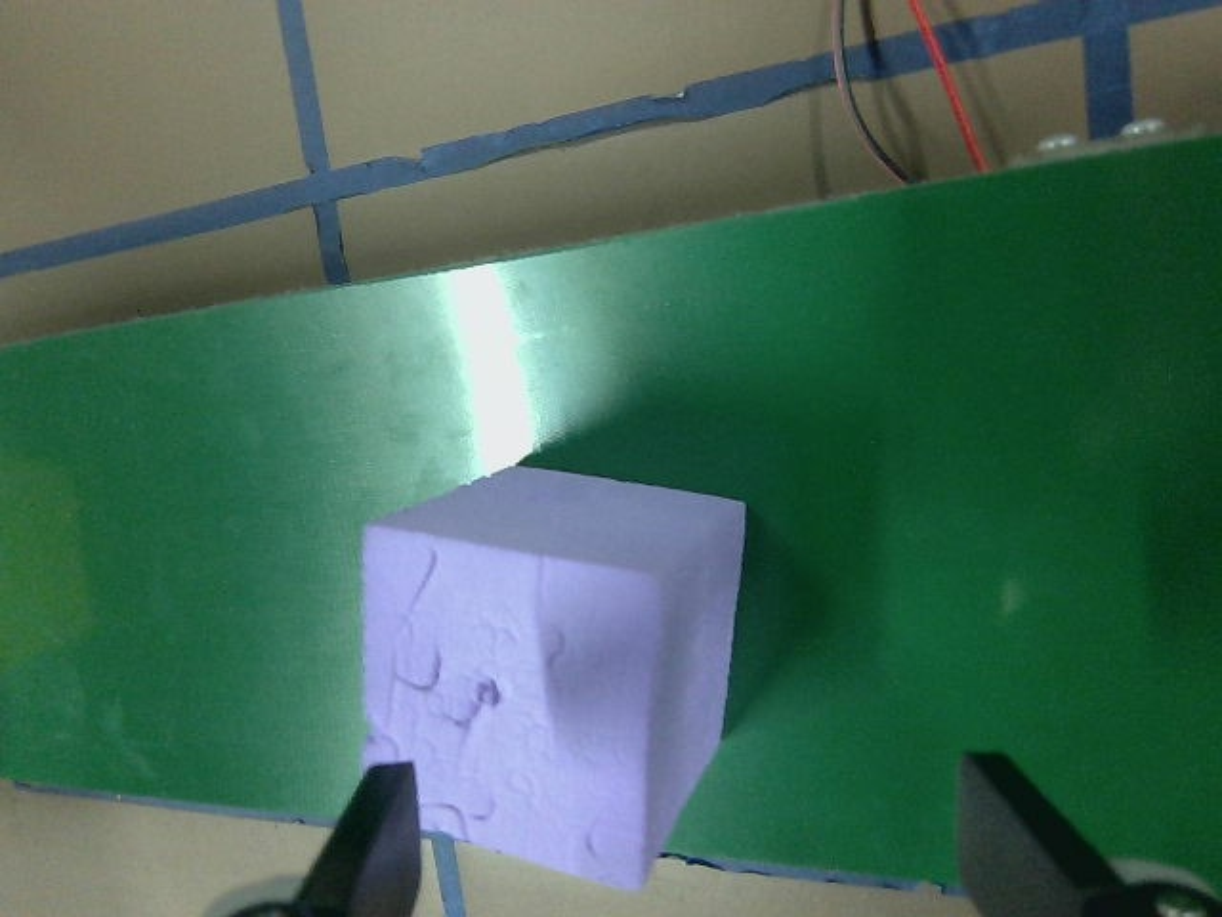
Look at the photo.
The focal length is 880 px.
Q1. please estimate depth for the block
Round it.
A1. 15 cm

Q2. Ignore everything else; how wide is the block? Round it.
A2. 8 cm

